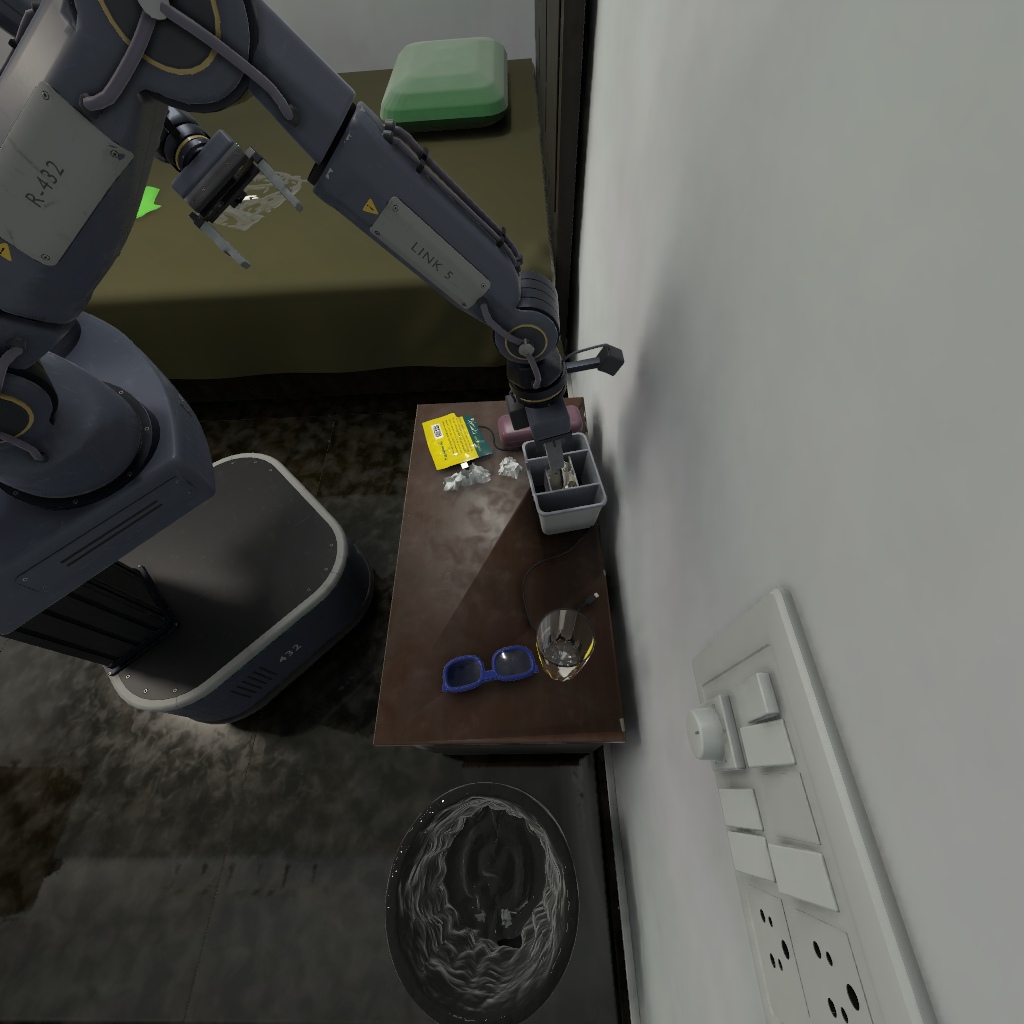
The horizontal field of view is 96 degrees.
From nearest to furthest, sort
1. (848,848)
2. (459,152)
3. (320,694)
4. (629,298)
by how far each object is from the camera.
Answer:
(848,848) → (629,298) → (320,694) → (459,152)

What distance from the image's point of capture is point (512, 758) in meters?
0.95

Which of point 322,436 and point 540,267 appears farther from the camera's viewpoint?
point 322,436

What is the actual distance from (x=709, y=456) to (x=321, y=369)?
47.76 inches

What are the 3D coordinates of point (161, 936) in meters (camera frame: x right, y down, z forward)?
(-0.636, 0.770, 0.830)

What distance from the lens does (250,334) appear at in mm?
1182

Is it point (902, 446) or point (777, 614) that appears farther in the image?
point (777, 614)

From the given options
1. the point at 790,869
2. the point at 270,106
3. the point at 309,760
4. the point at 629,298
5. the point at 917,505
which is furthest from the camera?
the point at 309,760

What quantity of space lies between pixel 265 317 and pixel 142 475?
0.78m

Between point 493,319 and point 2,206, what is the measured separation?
0.34m

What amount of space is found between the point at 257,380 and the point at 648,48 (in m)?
1.31

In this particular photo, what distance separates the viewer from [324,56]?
1.97 metres

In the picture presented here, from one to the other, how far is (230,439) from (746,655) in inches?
62.77

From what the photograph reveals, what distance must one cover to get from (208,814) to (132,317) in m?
1.16

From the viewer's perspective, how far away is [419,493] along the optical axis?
0.81 m

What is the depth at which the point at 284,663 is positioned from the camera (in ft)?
3.06

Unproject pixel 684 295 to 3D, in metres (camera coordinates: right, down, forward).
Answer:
(0.144, -0.180, 0.381)

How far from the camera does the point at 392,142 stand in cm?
34.0

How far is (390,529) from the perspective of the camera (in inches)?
49.04

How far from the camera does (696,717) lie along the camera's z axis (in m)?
0.30

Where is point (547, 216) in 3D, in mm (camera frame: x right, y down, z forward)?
(93, -774, 1198)

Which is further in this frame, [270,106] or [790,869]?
[270,106]

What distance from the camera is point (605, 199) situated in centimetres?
71.7
